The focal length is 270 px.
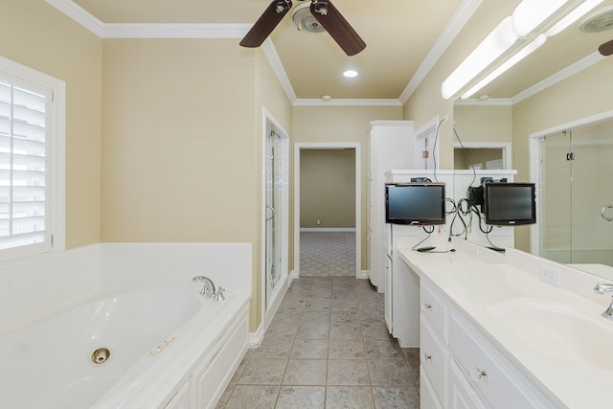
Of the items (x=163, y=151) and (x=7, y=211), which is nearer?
(x=7, y=211)

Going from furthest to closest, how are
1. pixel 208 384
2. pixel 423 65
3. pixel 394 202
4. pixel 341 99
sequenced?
pixel 341 99 → pixel 423 65 → pixel 394 202 → pixel 208 384

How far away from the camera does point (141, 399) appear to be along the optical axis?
3.39 feet

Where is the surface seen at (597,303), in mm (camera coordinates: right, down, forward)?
(1135, 385, 1059)

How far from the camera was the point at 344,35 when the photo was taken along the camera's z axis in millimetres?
1696

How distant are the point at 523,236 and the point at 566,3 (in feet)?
3.58

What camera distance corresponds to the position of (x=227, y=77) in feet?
7.36

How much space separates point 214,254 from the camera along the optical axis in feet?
7.48

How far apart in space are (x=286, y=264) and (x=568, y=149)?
3048 mm

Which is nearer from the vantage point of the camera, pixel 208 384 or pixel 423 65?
pixel 208 384

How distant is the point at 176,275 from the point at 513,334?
2.27 meters

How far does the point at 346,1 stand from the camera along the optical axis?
1.92 m

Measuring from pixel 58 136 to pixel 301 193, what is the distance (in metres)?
6.69

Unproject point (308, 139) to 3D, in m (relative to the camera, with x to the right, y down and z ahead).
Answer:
(0.04, -0.98, 4.10)

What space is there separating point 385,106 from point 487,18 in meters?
2.22

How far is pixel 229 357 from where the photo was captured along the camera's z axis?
6.00 ft

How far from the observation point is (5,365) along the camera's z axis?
138cm

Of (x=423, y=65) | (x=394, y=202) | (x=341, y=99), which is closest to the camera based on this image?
(x=394, y=202)

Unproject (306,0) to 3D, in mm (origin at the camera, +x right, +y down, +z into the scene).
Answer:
(-3, -1311, 1742)

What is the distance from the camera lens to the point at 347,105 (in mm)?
4039

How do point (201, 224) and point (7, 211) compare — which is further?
point (201, 224)

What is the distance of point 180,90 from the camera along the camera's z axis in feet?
7.39

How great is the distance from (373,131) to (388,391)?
9.01 feet
